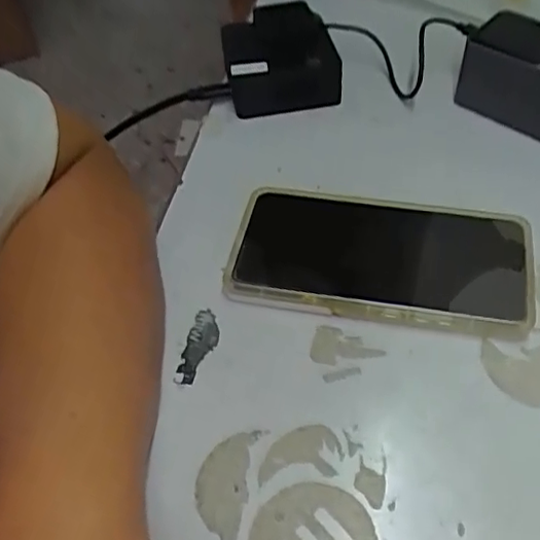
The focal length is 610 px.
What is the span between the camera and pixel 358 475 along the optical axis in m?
0.28

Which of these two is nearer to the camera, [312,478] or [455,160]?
[312,478]

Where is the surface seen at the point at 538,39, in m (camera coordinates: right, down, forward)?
(0.185, -0.159, 0.420)

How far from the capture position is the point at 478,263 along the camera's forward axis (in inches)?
13.72

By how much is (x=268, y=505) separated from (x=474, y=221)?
0.660 ft

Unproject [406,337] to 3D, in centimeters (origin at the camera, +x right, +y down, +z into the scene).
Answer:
(7.2, 3.6, 31.8)

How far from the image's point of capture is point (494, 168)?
1.756 ft

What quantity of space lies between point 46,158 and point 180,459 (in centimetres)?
15.6

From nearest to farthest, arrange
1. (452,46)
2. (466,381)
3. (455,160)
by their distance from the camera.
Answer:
(466,381)
(452,46)
(455,160)

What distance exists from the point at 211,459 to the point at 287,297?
0.09 m

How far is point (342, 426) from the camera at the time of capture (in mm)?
291

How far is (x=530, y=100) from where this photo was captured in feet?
1.34

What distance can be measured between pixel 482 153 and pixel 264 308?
0.909 feet

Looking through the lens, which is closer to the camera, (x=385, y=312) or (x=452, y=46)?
(x=385, y=312)

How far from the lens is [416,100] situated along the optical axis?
44.6 cm

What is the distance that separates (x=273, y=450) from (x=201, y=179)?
0.26 m

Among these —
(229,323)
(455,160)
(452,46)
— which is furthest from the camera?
(455,160)

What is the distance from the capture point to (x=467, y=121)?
459mm

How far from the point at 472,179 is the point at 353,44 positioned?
18.5 cm

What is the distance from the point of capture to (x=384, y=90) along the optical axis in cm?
47.9

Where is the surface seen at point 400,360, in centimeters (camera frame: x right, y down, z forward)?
(6.7, 4.7, 31.1)

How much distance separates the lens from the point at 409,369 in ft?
1.01

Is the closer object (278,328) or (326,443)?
(326,443)
